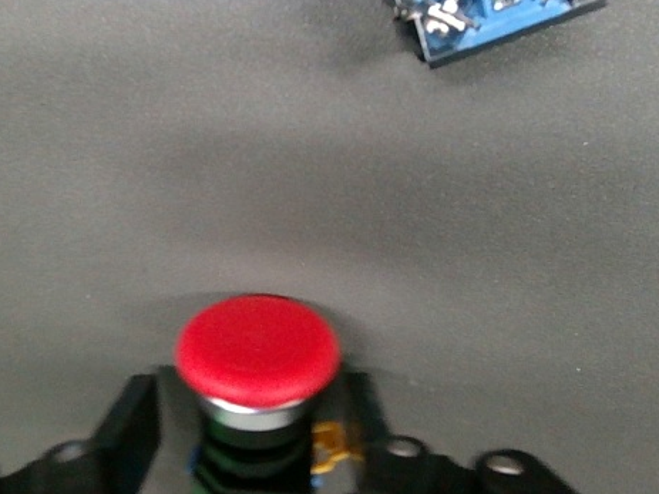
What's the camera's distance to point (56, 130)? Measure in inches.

5.2 inches

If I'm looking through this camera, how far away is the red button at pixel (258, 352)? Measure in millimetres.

130 millimetres

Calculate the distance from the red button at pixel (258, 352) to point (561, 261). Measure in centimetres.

8.1 centimetres

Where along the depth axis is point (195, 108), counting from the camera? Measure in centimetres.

13.0 centimetres

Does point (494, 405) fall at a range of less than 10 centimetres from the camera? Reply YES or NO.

NO

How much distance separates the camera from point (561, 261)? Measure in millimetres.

147 millimetres

